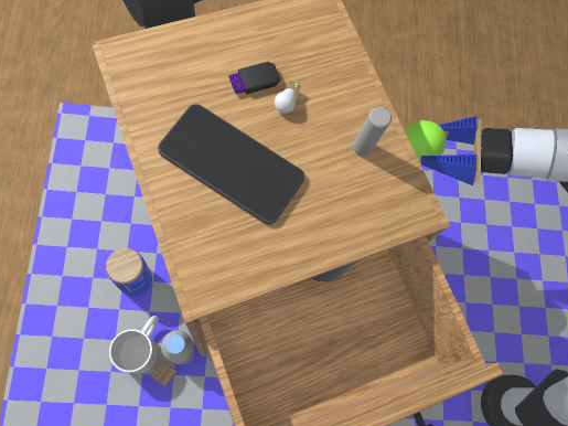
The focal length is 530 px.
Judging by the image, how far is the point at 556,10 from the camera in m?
2.402

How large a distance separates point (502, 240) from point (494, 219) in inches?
1.86

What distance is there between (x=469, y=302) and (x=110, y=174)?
76.7 cm

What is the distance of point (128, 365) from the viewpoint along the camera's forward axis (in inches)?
37.39

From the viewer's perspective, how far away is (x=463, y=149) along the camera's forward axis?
1.180 meters

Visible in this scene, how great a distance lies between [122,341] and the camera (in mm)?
945

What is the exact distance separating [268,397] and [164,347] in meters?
0.341

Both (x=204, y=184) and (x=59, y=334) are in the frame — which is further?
(x=59, y=334)

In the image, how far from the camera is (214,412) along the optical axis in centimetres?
94.6

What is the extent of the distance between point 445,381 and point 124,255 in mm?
573

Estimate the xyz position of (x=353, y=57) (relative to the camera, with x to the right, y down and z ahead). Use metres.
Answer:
(0.077, -0.172, 0.597)

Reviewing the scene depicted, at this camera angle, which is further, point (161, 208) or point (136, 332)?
point (136, 332)

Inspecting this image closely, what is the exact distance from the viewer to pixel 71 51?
2.052 metres

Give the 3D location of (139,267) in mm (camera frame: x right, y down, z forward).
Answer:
(-244, 92, 888)

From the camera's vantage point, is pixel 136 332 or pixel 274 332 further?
pixel 136 332

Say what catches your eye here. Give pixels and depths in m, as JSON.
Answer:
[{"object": "cube", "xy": [163, 373], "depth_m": 0.926}, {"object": "bulb", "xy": [287, 97], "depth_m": 0.546}, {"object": "mug", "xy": [135, 349], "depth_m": 0.960}, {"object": "plug", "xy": [255, 78], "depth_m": 0.561}]

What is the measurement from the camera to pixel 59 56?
6.688 feet

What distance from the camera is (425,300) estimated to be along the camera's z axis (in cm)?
60.7
